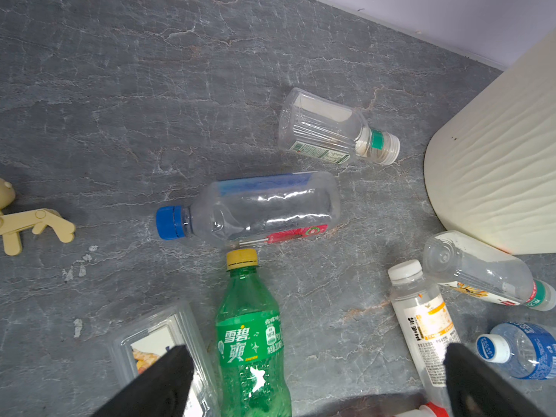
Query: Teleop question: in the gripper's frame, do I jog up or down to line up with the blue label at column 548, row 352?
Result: down
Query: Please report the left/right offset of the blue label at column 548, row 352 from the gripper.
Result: right by 29.4cm
